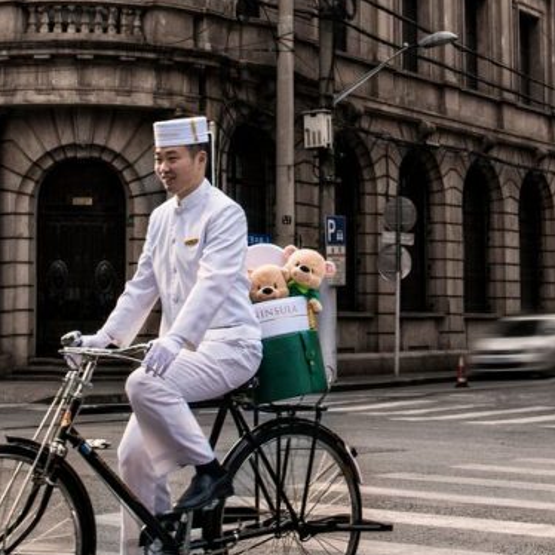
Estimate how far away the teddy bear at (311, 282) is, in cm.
614.8
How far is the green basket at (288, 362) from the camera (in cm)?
590.2
